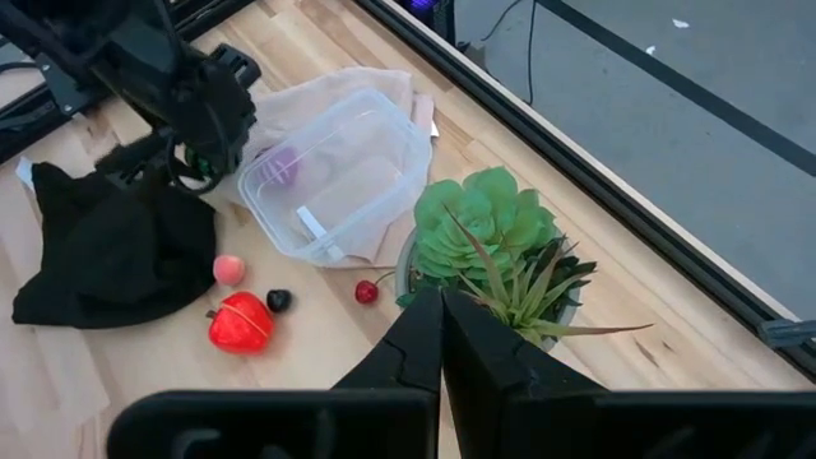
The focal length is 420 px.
- Trimming the image from the bottom edge upward, which of the succulent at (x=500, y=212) or the shiny red strawberry-shaped toy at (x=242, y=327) stays visible longer?
- the succulent
- If the succulent and the shiny red strawberry-shaped toy got mixed up and traded places, where would the succulent sit relative to the shiny red strawberry-shaped toy afterward, left or right?
- left
- To slide the succulent until it touches the shiny red strawberry-shaped toy, which way, left or right, must the succulent be pushed as seen in the image?
- left
- Trimming the image from the top edge downward, which of the succulent or the shiny red strawberry-shaped toy stays visible longer?
- the shiny red strawberry-shaped toy
